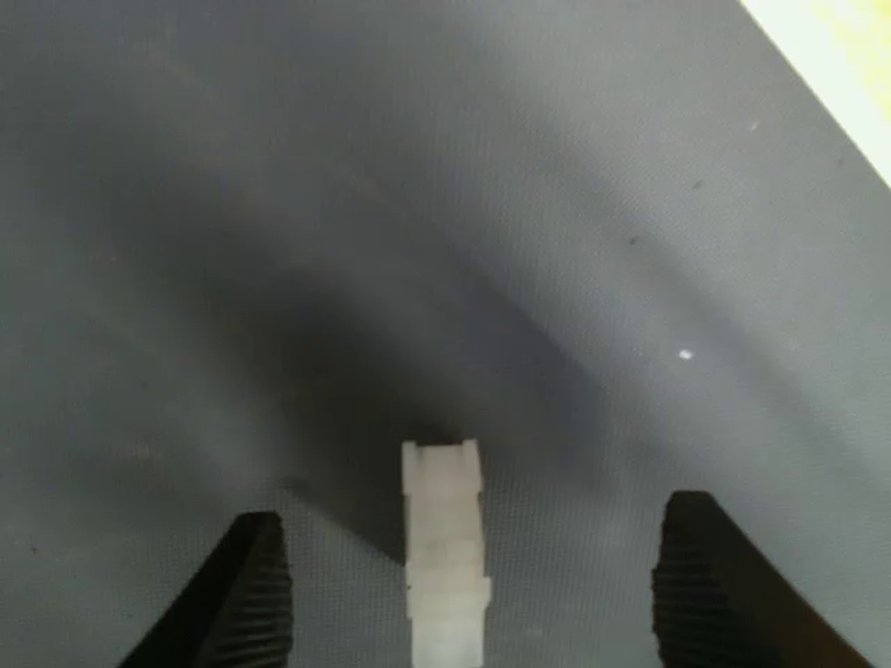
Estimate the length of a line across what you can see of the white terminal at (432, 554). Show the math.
True span ~ 1.0 cm
Opposite edges: (405, 555), (483, 553)
Apparent span = sqrt((483 - 405)**2 + (555 - 553)**2) = 78 px
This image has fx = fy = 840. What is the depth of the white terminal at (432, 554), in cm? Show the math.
Depth = focal length * true span / apparent span = 840 * 1.0 / 78 = 10.8 cm
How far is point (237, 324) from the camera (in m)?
0.12
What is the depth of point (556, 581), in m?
0.14
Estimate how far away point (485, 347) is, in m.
0.12
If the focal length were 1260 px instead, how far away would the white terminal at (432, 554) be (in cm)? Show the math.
Depth = focal length * true span / apparent span = 1260 * 1.0 / 78 = 16.2 cm
